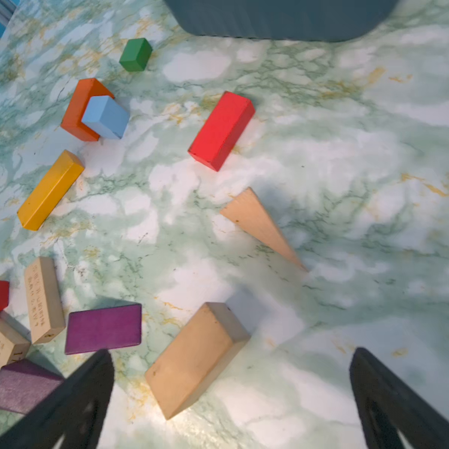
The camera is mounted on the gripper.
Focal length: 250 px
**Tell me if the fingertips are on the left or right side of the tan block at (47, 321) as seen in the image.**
right

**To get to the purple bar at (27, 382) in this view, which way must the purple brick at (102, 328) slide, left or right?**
left

